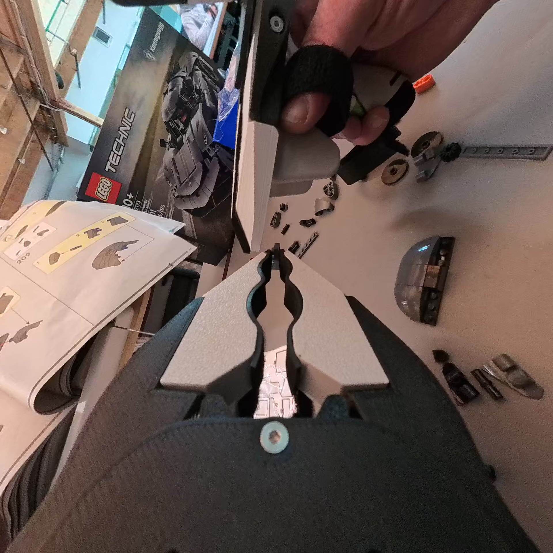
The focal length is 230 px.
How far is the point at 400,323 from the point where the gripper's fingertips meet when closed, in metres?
0.113

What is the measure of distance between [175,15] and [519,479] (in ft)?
12.486

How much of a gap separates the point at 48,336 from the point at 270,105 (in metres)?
0.266

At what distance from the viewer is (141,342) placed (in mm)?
279

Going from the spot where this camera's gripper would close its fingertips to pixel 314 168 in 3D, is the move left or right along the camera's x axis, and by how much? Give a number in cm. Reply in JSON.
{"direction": "right", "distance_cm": 2.2}

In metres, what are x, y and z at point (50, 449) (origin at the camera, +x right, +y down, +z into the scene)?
(-0.207, 0.158, 0.212)

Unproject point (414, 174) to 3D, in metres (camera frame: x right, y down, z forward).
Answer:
(0.121, -0.090, 0.203)

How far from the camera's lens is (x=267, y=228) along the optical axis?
39.1cm

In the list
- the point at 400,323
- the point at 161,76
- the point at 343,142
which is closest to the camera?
the point at 400,323

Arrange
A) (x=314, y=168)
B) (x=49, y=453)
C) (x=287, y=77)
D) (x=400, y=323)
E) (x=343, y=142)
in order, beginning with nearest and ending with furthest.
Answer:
(x=287, y=77)
(x=314, y=168)
(x=400, y=323)
(x=49, y=453)
(x=343, y=142)

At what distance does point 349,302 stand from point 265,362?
0.231m

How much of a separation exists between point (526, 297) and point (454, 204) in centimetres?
7.7

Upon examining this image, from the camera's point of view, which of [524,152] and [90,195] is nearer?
[524,152]

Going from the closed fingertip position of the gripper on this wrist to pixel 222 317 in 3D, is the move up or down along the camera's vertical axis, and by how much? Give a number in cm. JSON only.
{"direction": "down", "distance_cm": 3.0}

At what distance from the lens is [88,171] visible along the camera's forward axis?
36.2 centimetres

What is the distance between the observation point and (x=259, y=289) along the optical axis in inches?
3.95

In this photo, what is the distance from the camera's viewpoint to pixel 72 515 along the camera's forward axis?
40 millimetres

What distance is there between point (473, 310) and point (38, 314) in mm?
364

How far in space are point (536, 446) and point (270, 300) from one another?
0.261m

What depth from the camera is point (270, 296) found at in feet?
1.094

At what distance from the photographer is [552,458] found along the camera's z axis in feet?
0.360

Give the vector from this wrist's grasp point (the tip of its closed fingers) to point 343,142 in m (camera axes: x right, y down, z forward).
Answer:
(0.085, -0.155, 0.145)

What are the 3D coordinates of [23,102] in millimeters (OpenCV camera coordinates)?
(-4695, -3225, 4305)

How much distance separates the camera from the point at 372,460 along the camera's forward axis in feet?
0.150

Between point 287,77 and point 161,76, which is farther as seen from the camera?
point 161,76

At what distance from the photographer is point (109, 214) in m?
0.313

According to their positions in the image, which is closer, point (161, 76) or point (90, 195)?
point (90, 195)
